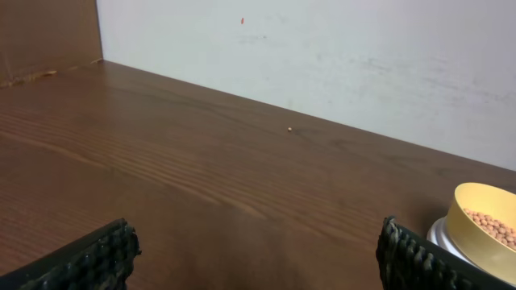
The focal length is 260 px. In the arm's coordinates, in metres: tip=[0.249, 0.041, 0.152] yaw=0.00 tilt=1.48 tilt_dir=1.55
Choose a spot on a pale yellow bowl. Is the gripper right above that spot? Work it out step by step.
Pale yellow bowl: at (480, 197)
Going straight down, the gripper lands: below the image
Offset right in the image: about 0.286 m
Offset up in the image: about 0.170 m
Image right, in the arm's axes = (cos(yaw), sin(yaw)) = (cos(0.00), sin(0.00)) = (1.000, 0.000)
Image up, in the arm's axes = (-sin(yaw), cos(yaw)) = (0.000, 1.000)
Move = offset right * image right + offset up * image up = 0.286 * (1.000, 0.000) + 0.170 * (0.000, 1.000) = (0.286, 0.170) m
Target = tip + move = (0.249, 0.041) + (0.286, 0.170) = (0.535, 0.211) m
Length of the move = sqrt(0.286^2 + 0.170^2) = 0.333 m
Lined up (within 0.02 m)? 0.333 >= 0.02, so no
